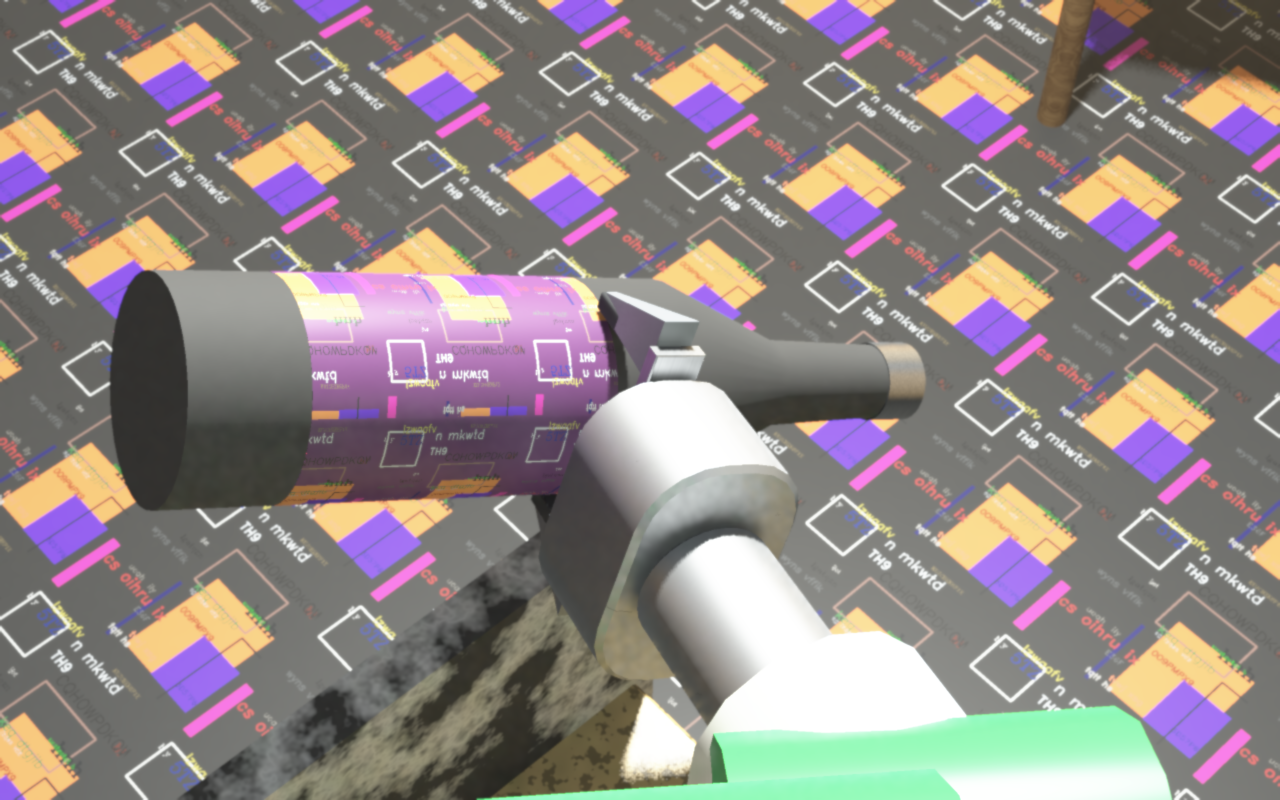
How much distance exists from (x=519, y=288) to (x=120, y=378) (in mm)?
134

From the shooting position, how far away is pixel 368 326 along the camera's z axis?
0.671m

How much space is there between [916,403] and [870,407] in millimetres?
21

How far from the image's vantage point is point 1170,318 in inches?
73.49

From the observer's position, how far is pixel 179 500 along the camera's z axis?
2.149ft

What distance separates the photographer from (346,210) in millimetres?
1930

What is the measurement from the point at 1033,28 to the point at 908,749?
1.630 meters

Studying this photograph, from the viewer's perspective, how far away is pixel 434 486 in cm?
69.8

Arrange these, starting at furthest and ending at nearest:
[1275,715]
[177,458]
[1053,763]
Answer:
[1275,715], [177,458], [1053,763]

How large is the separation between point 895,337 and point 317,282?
1216 millimetres

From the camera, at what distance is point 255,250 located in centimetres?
189.9

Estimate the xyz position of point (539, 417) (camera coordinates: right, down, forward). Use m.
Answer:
(-0.033, 0.006, 0.699)

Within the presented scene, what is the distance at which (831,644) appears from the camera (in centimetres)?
59.7

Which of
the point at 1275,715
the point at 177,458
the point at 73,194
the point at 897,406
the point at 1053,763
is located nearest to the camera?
the point at 1053,763

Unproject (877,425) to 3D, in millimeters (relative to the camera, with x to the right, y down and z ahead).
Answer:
(201, 22, 1791)

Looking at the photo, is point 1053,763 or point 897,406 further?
point 897,406

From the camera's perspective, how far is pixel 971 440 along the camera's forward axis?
1783mm

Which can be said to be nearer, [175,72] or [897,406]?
[897,406]

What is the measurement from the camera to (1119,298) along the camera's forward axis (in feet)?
6.167

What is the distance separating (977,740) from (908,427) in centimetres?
124.0

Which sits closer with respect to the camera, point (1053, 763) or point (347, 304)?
point (1053, 763)

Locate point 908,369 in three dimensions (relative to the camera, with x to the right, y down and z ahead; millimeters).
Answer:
(102, -12, 808)
